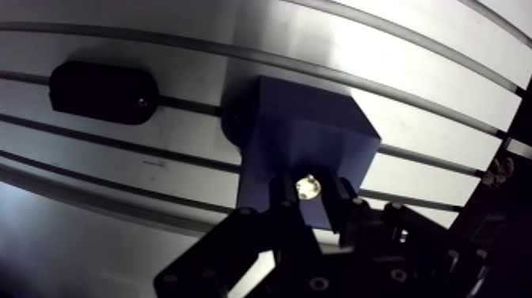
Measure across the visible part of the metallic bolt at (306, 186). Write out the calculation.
Real size ≈ 1.5 cm
Edges: (301, 178), (314, 198)
Size in pixels = √((314 − 301)² + (198 − 178)²) = 24 px
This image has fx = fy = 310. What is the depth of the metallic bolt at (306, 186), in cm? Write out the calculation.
Distance = focal length × real size ÷ size in pixels = 310 × 1.5 ÷ 24 = 19.4 cm
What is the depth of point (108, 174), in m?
0.274
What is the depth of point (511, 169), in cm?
123.4
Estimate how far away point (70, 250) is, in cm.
32.3
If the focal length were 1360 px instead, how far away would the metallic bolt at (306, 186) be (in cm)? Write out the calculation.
Distance = focal length × real size ÷ size in pixels = 1360 × 1.5 ÷ 24 = 85.0 cm
